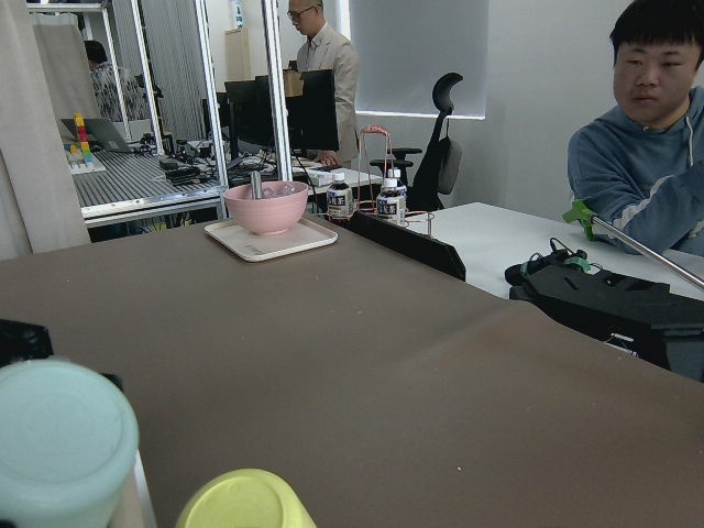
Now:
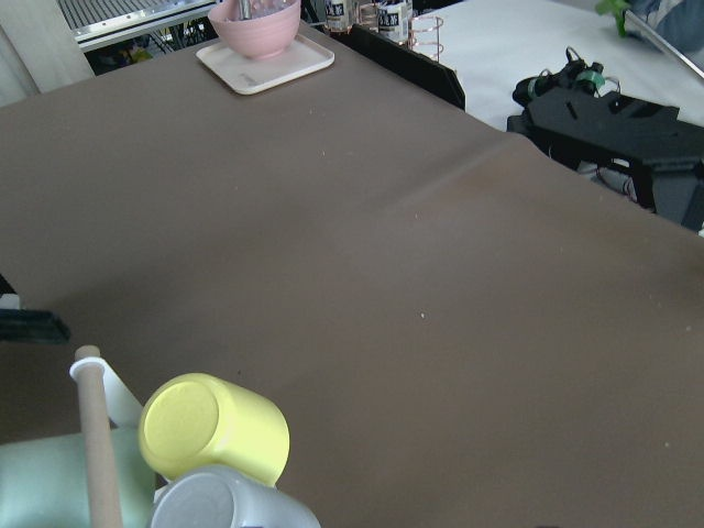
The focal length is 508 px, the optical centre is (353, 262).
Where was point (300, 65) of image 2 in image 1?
[305, 241]
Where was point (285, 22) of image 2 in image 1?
[292, 205]
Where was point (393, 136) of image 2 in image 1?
[400, 300]
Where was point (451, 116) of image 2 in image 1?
[453, 285]
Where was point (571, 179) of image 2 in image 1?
[584, 340]
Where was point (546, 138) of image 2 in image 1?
[549, 306]
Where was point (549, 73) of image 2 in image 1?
[540, 256]
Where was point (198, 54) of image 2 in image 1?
[207, 228]
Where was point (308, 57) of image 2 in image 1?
[312, 236]
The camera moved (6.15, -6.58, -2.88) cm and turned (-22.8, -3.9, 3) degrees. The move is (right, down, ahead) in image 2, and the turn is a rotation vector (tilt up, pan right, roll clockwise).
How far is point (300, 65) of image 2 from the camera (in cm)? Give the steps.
Same point in image 1: (305, 241)
Lens distortion: small
Without the rotation = (305, 241) rotated by (22.8, 3.9, -3) degrees = (330, 26)
Disparity in y = 26 - 65 = -39 px
Pixels from centre = 26 - 262 = -236 px
Depth = (focal length * move down - pixels from centre * move ahead) / disparity = (508 * (-6.58) - (-236) * (-2.88)) / (-39) = (-3342.64 - 679.68) / (-39) = -4022.32 / (-39) = 103.1 cm
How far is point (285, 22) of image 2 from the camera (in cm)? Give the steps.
Same point in image 1: (292, 205)
Lens distortion: small
Without the rotation = (292, 205) rotated by (22.8, 3.9, -3) degrees = (312, -18)
Disparity in y = -18 - 22 = -40 px
Pixels from centre = -18 - 262 = -280 px
Depth = (focal length * move down - pixels from centre * move ahead) / disparity = (508 * (-6.58) - (-280) * (-2.88)) / (-40) = (-3342.64 - 806.4) / (-40) = -4149.04 / (-40) = 103.7 cm
